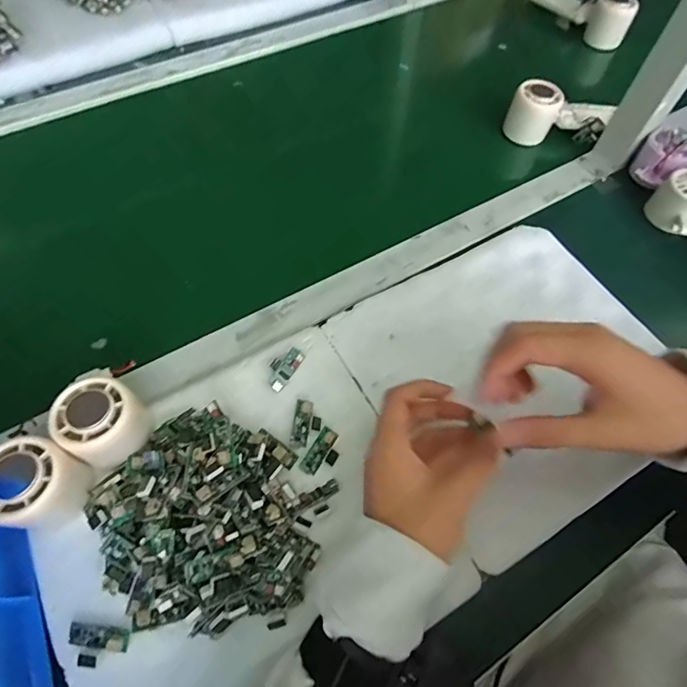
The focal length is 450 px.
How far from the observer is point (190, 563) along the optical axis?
28.4cm

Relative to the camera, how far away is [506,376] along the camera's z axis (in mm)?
281

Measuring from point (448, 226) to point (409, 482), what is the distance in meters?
0.310

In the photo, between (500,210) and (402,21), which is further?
(402,21)

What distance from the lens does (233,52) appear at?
0.646 metres

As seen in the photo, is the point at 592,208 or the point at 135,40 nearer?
the point at 592,208

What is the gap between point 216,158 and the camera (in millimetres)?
807

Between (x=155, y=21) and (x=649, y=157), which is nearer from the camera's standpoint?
(x=649, y=157)

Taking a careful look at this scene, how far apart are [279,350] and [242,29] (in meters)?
0.551

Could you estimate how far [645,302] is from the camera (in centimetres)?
56.8

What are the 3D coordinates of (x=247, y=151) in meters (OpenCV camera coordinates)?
(-0.172, -0.346, 0.804)

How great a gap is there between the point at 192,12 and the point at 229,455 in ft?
2.175

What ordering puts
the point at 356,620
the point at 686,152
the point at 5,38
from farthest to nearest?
the point at 5,38 → the point at 686,152 → the point at 356,620

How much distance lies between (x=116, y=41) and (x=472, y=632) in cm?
84.3

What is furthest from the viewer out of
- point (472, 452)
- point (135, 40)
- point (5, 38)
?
point (135, 40)

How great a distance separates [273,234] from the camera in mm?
872

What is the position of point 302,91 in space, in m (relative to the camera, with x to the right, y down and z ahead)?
(-0.067, -0.413, 0.729)

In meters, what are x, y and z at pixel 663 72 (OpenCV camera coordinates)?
(0.356, -0.302, 0.496)

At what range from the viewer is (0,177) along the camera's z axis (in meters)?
0.670

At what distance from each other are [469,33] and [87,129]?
74.5 cm

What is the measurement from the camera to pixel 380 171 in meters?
0.783

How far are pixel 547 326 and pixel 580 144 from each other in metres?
0.410

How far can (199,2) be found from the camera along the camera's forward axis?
65.3 cm
